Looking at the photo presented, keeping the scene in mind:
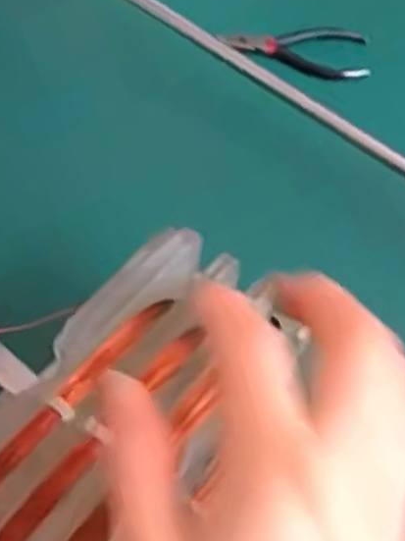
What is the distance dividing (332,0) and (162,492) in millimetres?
650

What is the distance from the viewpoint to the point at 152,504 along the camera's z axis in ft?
0.668

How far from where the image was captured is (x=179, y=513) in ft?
0.661

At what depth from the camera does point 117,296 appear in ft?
1.084

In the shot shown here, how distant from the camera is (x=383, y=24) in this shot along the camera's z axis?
76.9 cm

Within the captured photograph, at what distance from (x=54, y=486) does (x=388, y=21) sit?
0.642m

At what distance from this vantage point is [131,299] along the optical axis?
32.7cm

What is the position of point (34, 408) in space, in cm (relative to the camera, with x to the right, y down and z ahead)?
(-6.9, 5.6, 30.2)

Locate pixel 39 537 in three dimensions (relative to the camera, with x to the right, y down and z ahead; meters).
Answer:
(-0.061, 0.099, 0.281)

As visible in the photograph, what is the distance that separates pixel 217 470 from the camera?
0.655 ft

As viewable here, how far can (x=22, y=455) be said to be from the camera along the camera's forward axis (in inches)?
11.51

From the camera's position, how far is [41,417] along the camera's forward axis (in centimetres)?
29.6

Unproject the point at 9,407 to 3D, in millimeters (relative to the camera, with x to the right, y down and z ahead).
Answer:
(-79, 56, 299)

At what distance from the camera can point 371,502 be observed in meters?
0.205
